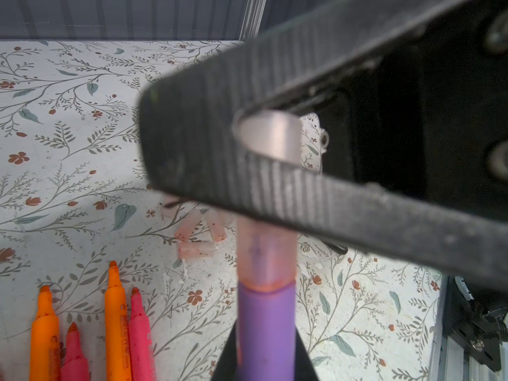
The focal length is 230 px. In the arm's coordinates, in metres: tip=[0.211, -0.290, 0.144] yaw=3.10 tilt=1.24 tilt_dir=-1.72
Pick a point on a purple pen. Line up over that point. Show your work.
Purple pen: at (266, 333)
Where the gripper would land: (213, 374)
Offset right in the picture ≈ -0.014 m (measured parallel to the ground, though from here the point appears right of the landing spot)
Offset up in the picture ≈ -0.015 m (measured parallel to the ground, though from here the point appears above the landing spot)
Picture right, in the arm's axes = (cos(yaw), sin(yaw)) = (cos(3.10), sin(3.10)) = (-0.999, 0.042)
Picture up, in the arm's axes = (-sin(yaw), cos(yaw)) = (-0.042, -0.999)
Move = offset right × picture right + offset up × picture up = -0.014 × (-0.999, 0.042) + (-0.015) × (-0.042, -0.999) = (0.015, 0.014) m
Goal = tip + move = (0.211, -0.290) + (0.015, 0.014) = (0.226, -0.276) m
Distance to move = √(0.015² + 0.014²) = 0.021 m
Already lined up (within 0.02 m)? 0.021 ≥ 0.02, so no
